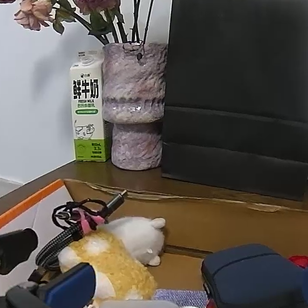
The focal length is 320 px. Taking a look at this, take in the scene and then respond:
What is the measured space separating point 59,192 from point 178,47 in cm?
30.7

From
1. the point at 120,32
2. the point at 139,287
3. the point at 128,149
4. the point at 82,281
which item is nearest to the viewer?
the point at 82,281

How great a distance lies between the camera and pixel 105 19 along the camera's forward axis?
557mm

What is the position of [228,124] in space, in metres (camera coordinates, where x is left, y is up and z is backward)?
(-0.117, 0.048, -0.499)

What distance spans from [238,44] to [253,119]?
0.395 feet

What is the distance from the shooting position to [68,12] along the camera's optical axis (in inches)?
21.38

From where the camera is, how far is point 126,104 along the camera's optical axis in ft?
1.857

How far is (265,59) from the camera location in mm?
445

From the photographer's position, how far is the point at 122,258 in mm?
256

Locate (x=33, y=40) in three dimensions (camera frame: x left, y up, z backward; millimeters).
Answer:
(343, 321, -810)

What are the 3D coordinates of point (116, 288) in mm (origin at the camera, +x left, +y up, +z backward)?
(30, -101, -225)

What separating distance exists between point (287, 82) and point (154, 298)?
35.8cm

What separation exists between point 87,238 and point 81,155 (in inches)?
16.66

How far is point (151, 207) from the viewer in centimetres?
34.5

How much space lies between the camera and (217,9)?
0.467 meters

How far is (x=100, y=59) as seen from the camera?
0.628 metres

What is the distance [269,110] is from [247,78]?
0.060m

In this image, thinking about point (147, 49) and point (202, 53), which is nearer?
point (202, 53)

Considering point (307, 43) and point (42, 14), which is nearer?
point (307, 43)

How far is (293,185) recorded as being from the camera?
1.516 ft

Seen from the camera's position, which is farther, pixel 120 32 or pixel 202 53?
pixel 120 32

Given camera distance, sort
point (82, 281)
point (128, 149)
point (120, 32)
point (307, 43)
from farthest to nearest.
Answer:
point (128, 149), point (120, 32), point (307, 43), point (82, 281)

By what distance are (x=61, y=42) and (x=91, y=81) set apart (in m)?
0.228
